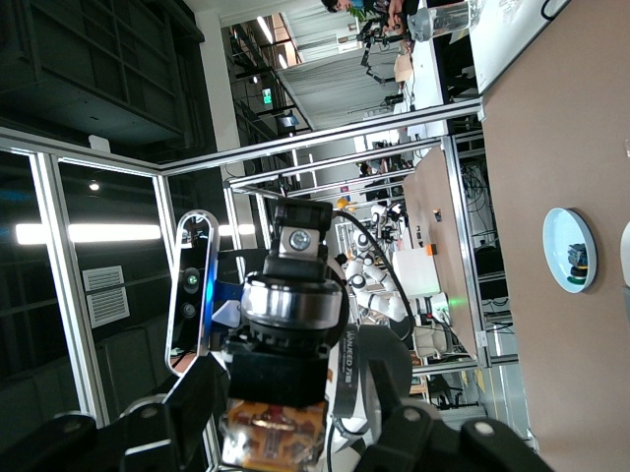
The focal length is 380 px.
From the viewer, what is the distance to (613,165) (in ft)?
2.12

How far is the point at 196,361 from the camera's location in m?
0.15

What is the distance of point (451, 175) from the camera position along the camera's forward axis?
1882mm

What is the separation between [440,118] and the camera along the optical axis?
1.30 metres

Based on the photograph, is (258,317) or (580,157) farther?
(580,157)

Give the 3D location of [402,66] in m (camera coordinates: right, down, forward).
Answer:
(0.587, -1.190, 2.631)

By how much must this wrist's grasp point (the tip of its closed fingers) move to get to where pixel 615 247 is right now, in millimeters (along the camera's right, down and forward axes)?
(545, -42, 512)

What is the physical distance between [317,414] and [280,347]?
0.03 metres

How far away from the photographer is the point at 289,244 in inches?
6.85

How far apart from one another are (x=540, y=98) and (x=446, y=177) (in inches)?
44.86

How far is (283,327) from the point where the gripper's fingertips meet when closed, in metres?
0.02

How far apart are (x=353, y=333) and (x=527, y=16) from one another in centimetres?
90.1

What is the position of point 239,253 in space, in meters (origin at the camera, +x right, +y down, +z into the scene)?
(-0.060, 0.012, 0.293)

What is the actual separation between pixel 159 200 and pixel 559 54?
132.4cm

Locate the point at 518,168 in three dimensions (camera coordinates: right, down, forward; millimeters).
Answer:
(560, -192, 1056)

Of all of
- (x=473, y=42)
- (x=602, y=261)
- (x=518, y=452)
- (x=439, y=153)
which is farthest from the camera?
(x=439, y=153)

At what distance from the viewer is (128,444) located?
10.1 cm

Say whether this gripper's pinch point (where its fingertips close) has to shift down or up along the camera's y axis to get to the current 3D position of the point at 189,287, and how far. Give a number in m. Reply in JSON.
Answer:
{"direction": "up", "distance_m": 0.023}

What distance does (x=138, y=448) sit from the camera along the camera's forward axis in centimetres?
9.7

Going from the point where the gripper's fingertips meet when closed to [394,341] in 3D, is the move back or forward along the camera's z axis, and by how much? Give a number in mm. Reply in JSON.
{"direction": "forward", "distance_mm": 165}

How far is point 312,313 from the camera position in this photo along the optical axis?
15.8 centimetres

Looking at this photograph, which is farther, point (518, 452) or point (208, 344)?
point (208, 344)

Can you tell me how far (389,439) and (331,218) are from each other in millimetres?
102

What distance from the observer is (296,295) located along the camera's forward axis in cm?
15.6

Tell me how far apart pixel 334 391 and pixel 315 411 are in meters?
0.18

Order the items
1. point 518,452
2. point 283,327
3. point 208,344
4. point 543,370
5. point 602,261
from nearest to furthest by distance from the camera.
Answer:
1. point 518,452
2. point 283,327
3. point 208,344
4. point 602,261
5. point 543,370
